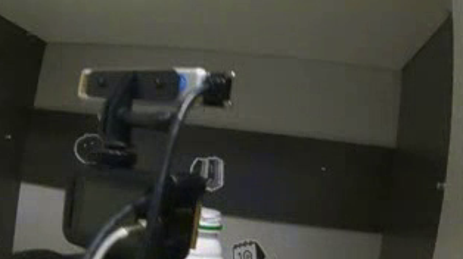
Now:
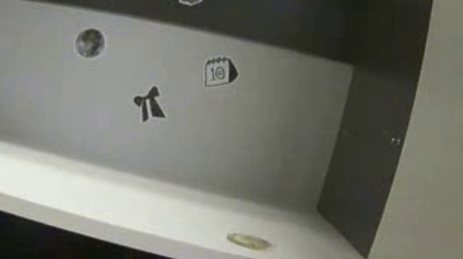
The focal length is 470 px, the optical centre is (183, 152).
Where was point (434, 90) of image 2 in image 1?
out of view
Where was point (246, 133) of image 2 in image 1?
out of view
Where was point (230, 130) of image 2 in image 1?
out of view
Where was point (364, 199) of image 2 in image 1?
out of view
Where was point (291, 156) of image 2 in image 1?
out of view
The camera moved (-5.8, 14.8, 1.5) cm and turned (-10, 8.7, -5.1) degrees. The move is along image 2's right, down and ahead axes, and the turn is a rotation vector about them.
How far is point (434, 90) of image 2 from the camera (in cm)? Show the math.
Match in image 1: out of view, so can't triangulate
Depth: about 27.0 cm
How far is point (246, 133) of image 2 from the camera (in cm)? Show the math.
Match in image 1: out of view, so can't triangulate
Depth: about 54.0 cm
